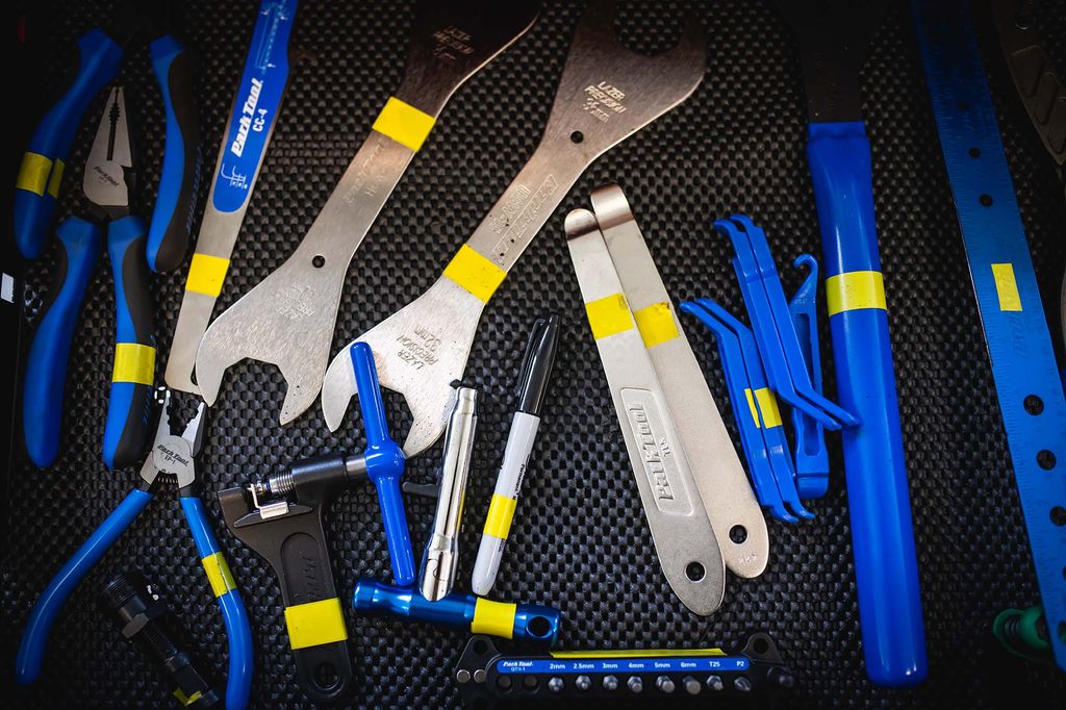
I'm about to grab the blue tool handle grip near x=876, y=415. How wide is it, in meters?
0.025
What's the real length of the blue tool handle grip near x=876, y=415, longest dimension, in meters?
0.264
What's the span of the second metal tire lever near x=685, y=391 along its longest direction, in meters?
0.204
